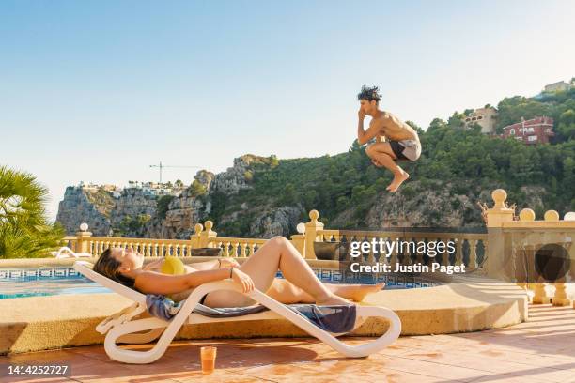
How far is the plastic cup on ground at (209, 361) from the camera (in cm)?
339.8
